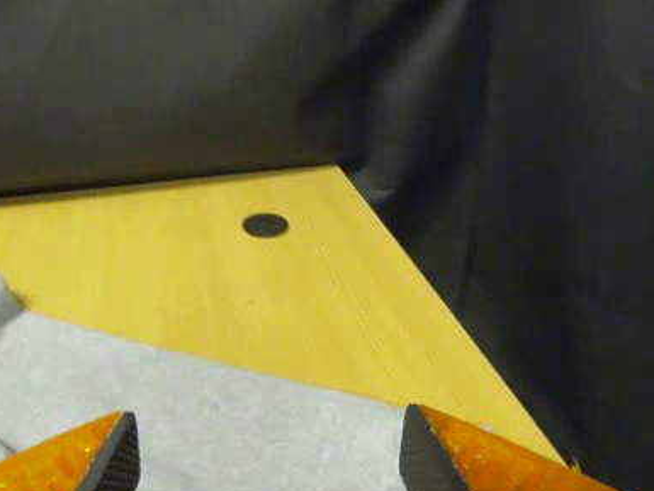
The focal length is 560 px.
The depth at pixel (x=298, y=235) is sixty-eight centimetres.
In this image, the depth of pixel (x=651, y=340) is roughly seventy-four centimetres.
Measured from the camera, pixel (x=182, y=366) is forty-five centimetres away.
The camera sees pixel (x=92, y=225) at a depth of sixty-five centimetres.
